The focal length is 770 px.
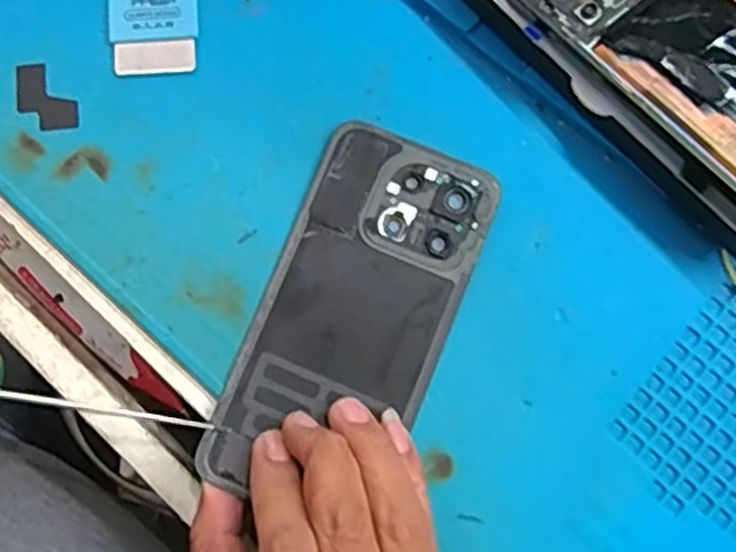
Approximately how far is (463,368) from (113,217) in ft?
0.521

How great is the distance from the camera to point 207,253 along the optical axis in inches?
12.53

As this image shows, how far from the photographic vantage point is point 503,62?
1.103 feet

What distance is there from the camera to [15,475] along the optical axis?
0.350m

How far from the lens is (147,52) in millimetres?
324

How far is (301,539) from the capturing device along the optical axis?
265 mm

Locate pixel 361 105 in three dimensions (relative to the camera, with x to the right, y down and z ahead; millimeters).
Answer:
(-3, -75, 332)

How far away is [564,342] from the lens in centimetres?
32.9

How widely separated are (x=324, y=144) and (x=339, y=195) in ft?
0.077

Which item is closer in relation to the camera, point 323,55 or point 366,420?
point 366,420

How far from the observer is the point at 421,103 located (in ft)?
1.100

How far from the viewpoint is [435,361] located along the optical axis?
322mm

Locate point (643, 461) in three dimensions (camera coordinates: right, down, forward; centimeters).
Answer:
(10.7, 7.2, 32.7)

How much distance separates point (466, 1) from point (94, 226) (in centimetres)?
18.9

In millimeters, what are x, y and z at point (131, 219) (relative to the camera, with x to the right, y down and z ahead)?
(-101, -24, 317)

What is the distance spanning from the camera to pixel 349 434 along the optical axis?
0.295 m

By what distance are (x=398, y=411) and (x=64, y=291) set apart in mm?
165

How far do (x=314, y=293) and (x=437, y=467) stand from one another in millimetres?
84

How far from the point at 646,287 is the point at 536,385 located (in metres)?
0.062
